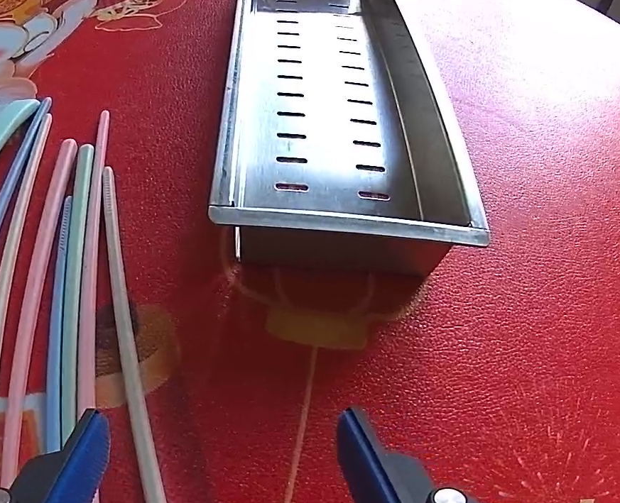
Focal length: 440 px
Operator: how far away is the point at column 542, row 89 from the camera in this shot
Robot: 27.7 centimeters
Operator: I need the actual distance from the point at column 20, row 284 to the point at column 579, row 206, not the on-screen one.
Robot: 29.4 centimeters
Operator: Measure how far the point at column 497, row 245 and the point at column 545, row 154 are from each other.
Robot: 9.1 centimeters
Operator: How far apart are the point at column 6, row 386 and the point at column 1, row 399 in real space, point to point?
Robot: 0.6 centimeters
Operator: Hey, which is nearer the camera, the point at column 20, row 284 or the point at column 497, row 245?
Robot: the point at column 20, row 284
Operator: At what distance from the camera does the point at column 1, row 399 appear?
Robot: 13.1 centimeters
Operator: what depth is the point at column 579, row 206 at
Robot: 22.3 centimeters
